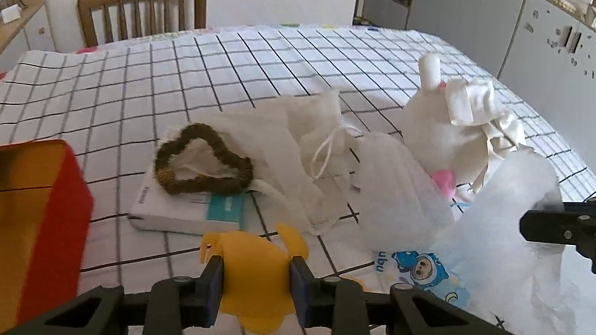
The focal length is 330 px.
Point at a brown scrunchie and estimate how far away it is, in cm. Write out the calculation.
Location: (229, 185)
Endpoints: (155, 158), (250, 160)
Span in the image = √((250 - 155)² + (160 - 158)²) = 95 px
Physical span ≈ 7.7 cm
Distance from the camera = focal length · physical span / span in the image = 330 · 7.7 / 95 = 26.7 cm
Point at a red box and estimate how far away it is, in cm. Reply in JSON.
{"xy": [1, 218], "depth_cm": 25.4}
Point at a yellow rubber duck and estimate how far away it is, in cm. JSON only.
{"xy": [256, 266], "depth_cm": 15.1}
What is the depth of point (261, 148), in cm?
25.7
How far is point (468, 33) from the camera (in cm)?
184.1
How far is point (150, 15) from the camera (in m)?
1.01
